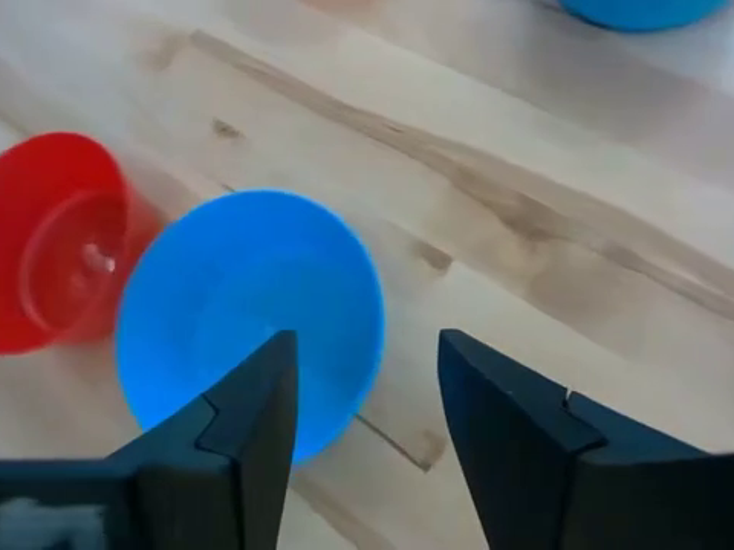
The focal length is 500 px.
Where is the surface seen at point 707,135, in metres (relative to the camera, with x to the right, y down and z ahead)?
(0.154, -0.063, 0.234)

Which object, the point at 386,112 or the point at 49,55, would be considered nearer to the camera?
the point at 386,112

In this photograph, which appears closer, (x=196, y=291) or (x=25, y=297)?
(x=196, y=291)

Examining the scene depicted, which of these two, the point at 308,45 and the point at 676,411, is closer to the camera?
the point at 676,411

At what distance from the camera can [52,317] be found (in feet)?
0.903

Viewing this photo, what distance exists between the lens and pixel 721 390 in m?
0.207

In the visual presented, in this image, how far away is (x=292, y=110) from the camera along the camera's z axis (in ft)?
0.928

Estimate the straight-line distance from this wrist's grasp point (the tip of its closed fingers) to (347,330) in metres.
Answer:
0.128

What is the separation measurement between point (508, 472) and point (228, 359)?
19.2 cm

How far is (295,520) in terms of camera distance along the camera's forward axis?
224mm

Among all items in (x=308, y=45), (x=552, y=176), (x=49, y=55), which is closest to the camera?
(x=552, y=176)

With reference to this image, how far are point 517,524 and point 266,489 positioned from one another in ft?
0.125

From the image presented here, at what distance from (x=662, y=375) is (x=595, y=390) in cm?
2.7

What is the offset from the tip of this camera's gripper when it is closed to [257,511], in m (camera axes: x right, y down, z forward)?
(-0.018, 0.015, -0.042)

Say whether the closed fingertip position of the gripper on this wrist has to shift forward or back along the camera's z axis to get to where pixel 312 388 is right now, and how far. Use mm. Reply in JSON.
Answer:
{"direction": "forward", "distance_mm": 125}

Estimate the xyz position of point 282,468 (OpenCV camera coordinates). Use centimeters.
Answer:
(-1.5, 3.3, 8.6)

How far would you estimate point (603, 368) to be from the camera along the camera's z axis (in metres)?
0.217

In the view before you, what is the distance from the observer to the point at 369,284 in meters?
0.227

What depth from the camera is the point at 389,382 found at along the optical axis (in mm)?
232

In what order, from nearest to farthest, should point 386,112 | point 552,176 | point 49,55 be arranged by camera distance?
point 552,176
point 386,112
point 49,55

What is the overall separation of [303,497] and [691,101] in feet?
0.841

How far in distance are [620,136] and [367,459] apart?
7.52 inches

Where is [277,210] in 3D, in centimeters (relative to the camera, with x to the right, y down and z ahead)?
(-4.2, -3.0, 23.0)

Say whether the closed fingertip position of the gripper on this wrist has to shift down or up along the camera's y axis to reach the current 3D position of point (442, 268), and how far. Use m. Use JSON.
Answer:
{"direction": "up", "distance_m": 0.021}

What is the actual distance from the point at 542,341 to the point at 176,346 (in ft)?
0.558

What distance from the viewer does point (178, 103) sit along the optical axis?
30.2cm

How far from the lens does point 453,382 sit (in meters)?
0.099
